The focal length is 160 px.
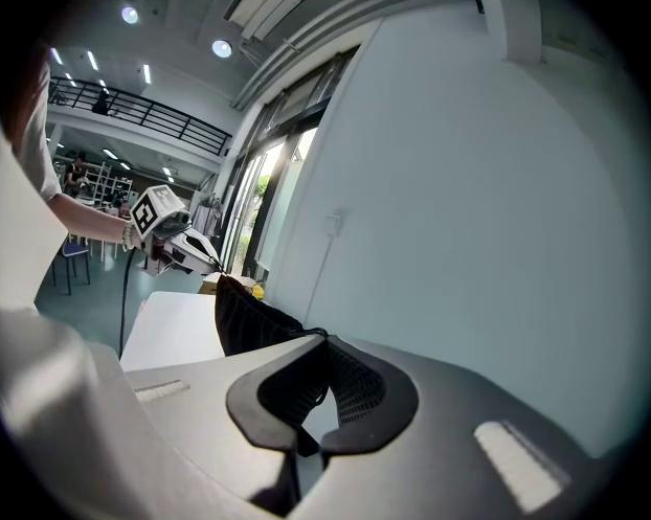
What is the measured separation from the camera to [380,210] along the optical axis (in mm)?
576

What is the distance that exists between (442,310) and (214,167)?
6204 millimetres

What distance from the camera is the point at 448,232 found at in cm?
41.7

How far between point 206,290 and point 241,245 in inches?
65.52

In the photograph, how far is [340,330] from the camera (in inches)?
23.73

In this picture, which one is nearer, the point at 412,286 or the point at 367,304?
the point at 412,286

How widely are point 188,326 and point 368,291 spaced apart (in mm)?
655

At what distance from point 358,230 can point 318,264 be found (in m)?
0.242

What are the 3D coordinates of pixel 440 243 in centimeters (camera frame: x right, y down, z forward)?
(36.1, -5.2, 43.1)

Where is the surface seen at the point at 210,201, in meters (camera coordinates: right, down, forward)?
(-2.370, -1.208, 2.726)

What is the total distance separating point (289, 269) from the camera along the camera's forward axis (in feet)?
2.832

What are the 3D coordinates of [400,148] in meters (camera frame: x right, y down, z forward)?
(0.316, -0.473, 0.545)

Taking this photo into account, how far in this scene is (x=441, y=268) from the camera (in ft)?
1.377

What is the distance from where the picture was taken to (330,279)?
0.680 metres

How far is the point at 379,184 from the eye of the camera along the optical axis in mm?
591

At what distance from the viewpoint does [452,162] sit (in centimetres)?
41.3

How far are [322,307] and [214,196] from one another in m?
3.465

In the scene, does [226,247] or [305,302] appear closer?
[305,302]

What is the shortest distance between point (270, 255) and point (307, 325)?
1.130 meters

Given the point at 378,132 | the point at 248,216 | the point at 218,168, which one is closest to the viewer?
the point at 378,132

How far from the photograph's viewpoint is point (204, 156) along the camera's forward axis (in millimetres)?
3728

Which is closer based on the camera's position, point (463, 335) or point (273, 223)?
point (463, 335)

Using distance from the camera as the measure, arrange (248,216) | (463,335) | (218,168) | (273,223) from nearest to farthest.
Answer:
1. (463,335)
2. (273,223)
3. (248,216)
4. (218,168)
